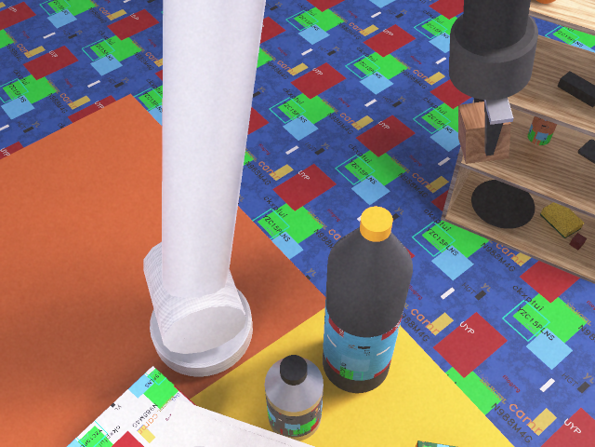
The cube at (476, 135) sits 30 inches from the camera.
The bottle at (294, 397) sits 29 inches from the camera.
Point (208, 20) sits 19 inches from the camera.
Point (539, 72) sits 69 inches from the camera.
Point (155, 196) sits 41 inches from the camera.
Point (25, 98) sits 98 inches from the camera.
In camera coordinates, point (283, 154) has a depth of 91 inches.
